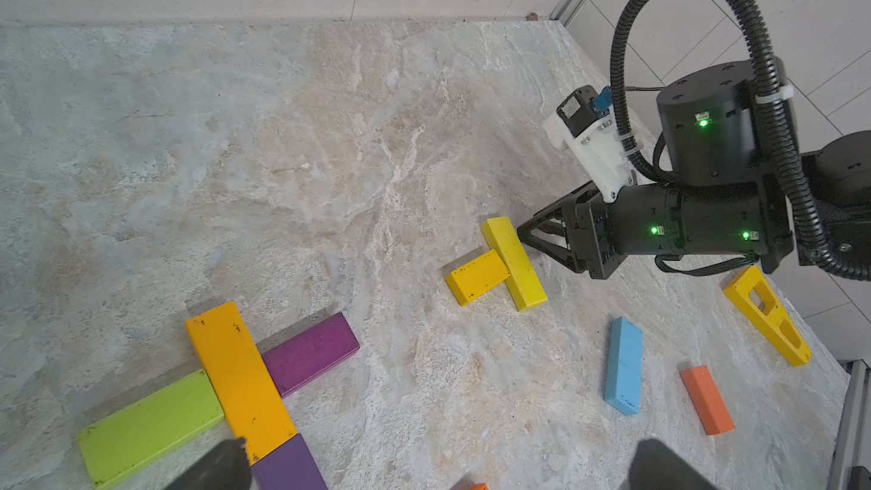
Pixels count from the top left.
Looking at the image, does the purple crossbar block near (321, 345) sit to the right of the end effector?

no

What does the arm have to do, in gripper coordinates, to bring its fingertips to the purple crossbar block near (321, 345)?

8.1 centimeters left; 10.0 centimeters down; 14.3 centimeters forward

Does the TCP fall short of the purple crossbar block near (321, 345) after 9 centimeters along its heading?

yes

